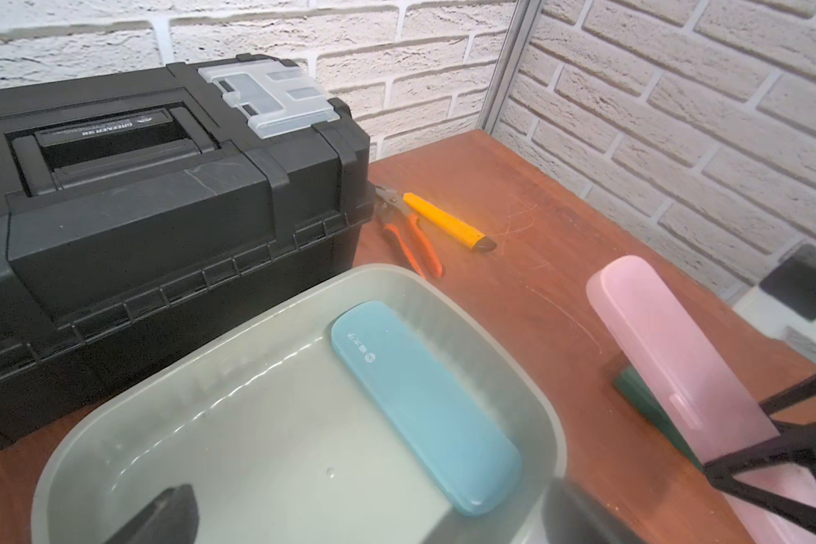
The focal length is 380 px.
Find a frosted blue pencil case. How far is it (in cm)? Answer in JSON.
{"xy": [469, 456], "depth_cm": 33.3}
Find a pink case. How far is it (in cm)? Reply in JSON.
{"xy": [719, 419], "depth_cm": 26.4}
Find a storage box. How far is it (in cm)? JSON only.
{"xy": [88, 221], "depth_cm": 24.0}
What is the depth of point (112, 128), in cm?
29.3
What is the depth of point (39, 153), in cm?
26.1
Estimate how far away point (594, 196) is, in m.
0.700
